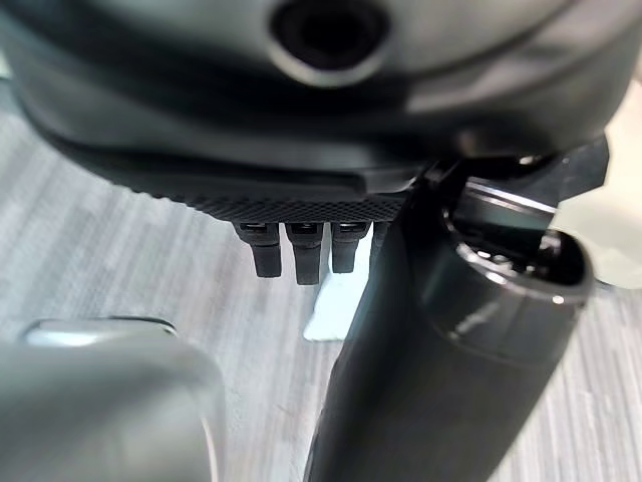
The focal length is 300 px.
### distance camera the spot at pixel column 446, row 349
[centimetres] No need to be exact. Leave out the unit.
6

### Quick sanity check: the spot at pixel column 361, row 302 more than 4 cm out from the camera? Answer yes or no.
yes

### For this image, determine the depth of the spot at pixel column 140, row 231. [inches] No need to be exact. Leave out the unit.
23

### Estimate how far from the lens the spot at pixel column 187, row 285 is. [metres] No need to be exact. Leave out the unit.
0.60

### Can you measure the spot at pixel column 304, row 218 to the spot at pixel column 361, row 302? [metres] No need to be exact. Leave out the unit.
0.03

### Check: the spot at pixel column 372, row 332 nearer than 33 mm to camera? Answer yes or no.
no

